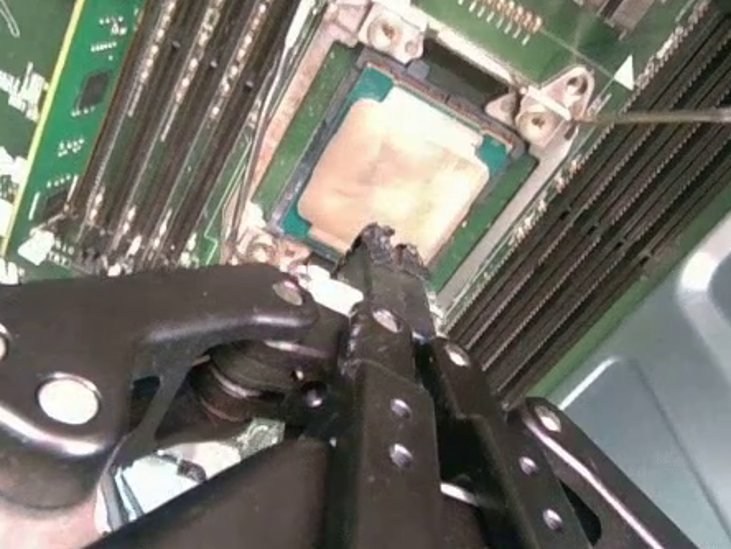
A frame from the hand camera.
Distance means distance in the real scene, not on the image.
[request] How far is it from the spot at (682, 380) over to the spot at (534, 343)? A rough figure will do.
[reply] 0.05 metres
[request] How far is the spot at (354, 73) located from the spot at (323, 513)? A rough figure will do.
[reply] 0.13 metres
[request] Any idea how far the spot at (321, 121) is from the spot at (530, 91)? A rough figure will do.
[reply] 0.05 metres
